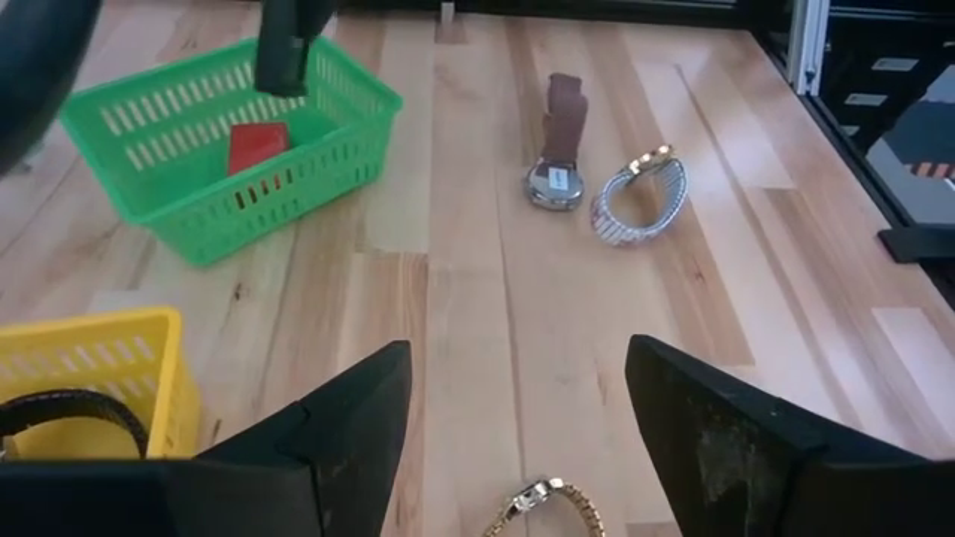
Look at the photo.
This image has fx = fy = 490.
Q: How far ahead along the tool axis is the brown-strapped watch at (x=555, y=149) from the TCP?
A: 234 mm.
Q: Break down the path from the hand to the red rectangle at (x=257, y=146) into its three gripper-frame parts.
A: 152 mm to the left, 27 mm up, 214 mm forward.
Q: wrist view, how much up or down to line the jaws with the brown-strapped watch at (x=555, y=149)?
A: 23 mm up.
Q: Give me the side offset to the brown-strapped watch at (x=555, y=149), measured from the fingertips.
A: 39 mm to the right.
